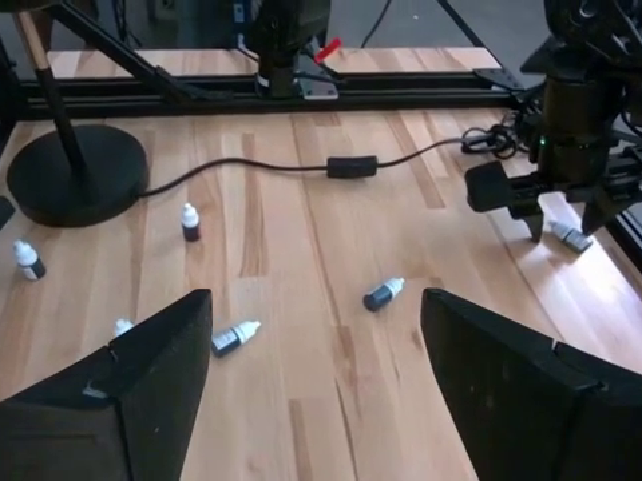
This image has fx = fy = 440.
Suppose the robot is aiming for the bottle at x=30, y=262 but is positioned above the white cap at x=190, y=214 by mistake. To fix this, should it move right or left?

Left.

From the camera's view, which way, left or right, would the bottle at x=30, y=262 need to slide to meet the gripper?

Right.

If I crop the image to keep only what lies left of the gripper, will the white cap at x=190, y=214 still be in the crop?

Yes.

